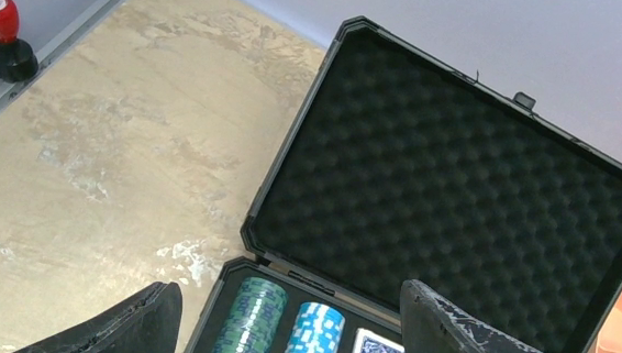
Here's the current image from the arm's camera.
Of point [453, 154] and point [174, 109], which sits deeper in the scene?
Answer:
point [174, 109]
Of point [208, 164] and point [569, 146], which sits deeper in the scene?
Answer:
point [208, 164]
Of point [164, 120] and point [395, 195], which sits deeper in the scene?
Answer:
point [164, 120]
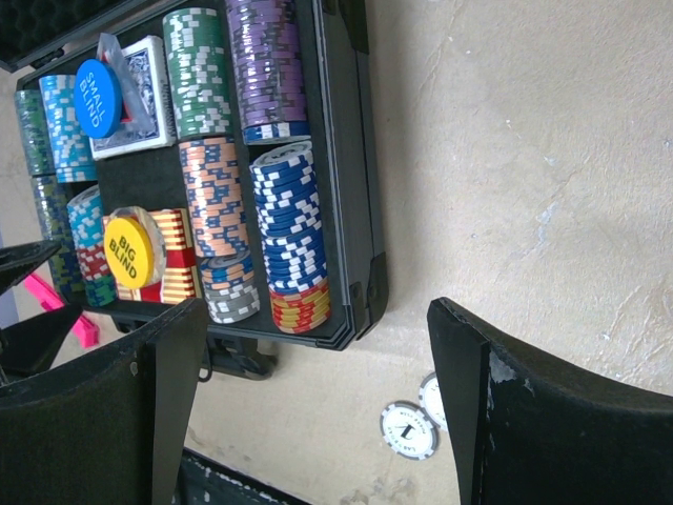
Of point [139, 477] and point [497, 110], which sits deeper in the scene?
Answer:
point [497, 110]
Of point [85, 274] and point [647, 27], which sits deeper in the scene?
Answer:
point [85, 274]
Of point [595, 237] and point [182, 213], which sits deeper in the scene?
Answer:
point [182, 213]
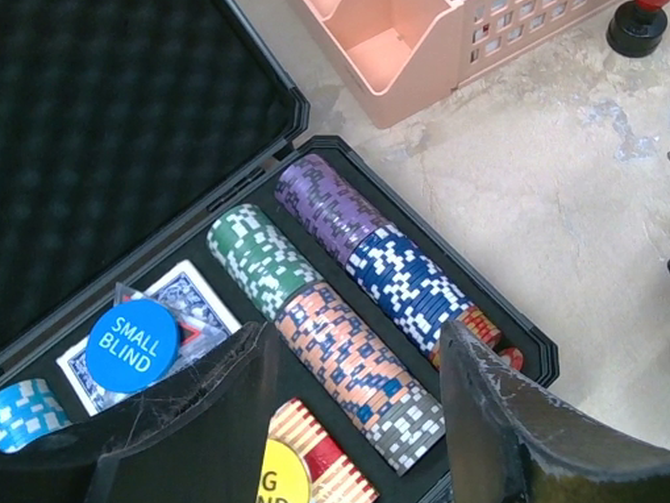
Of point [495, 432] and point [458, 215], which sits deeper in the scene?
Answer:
point [458, 215]
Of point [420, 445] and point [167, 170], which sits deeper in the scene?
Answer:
point [167, 170]
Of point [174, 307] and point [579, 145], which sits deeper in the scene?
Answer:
point [579, 145]
